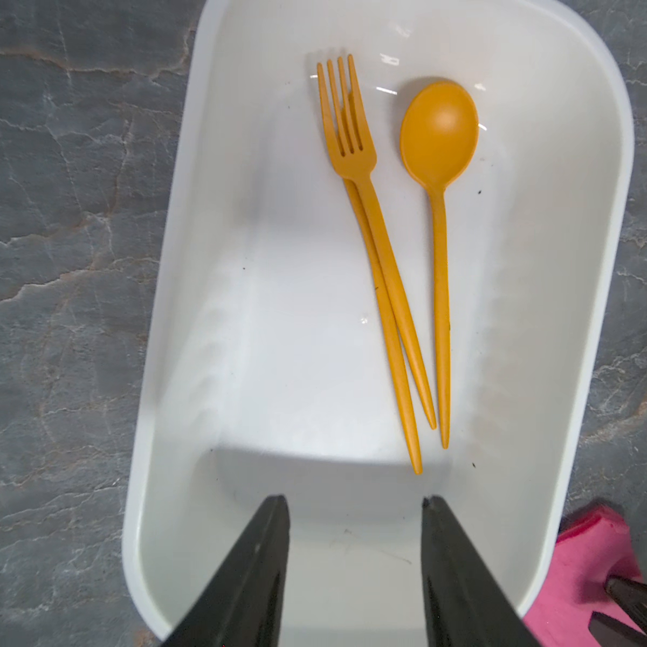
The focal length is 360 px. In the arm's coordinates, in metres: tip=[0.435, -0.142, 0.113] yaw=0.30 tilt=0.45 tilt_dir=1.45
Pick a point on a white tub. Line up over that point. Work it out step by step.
White tub: at (268, 414)
Going straight down, the gripper lands at: (310, 404)
Error right in the picture ≈ -0.022 m
Error up in the picture ≈ -0.004 m
Picture right, in the arm's axes = (cos(yaw), sin(yaw)) = (cos(0.30), sin(0.30)) = (0.955, 0.296)
Picture up, in the arm's axes = (-sin(yaw), cos(yaw)) = (-0.296, 0.955)
Move = error right · picture right + error up · picture up = -0.022 · (0.955, 0.296) + (-0.004) · (-0.296, 0.955) = (-0.020, -0.010) m
New position = tip + move = (0.435, -0.142) + (-0.020, -0.010) = (0.415, -0.152) m
Distance to move = √((-0.020)² + (-0.010)²) = 0.022 m
Lined up to begin with (within 0.02 m)? 0.022 ≥ 0.02, so no
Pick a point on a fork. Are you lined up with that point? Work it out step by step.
Fork: at (347, 133)
Going straight down, the gripper lands at: (310, 404)
Error right in the picture ≈ 0.019 m
Error up in the picture ≈ 0.129 m
Picture right, in the arm's axes = (cos(yaw), sin(yaw)) = (cos(0.30), sin(0.30)) = (0.955, 0.296)
Picture up, in the arm's axes = (-sin(yaw), cos(yaw)) = (-0.296, 0.955)
Move = error right · picture right + error up · picture up = 0.019 · (0.955, 0.296) + 0.129 · (-0.296, 0.955) = (-0.020, 0.129) m
New position = tip + move = (0.435, -0.142) + (-0.020, 0.129) = (0.415, -0.013) m
Distance to move = √((-0.020)² + 0.129²) = 0.131 m
Lined up (within 0.02 m)? 0.131 ≥ 0.02, so no
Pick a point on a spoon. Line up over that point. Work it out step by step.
Spoon: at (440, 119)
Going straight down, the gripper lands at: (310, 404)
Error right in the picture ≈ 0.062 m
Error up in the picture ≈ 0.134 m
Picture right, in the arm's axes = (cos(yaw), sin(yaw)) = (cos(0.30), sin(0.30)) = (0.955, 0.296)
Picture up, in the arm's axes = (-sin(yaw), cos(yaw)) = (-0.296, 0.955)
Move = error right · picture right + error up · picture up = 0.062 · (0.955, 0.296) + 0.134 · (-0.296, 0.955) = (0.020, 0.146) m
New position = tip + move = (0.435, -0.142) + (0.020, 0.146) = (0.455, 0.004) m
Distance to move = √(0.020² + 0.146²) = 0.147 m
Lined up to begin with (within 0.02 m)? 0.147 ≥ 0.02, so no
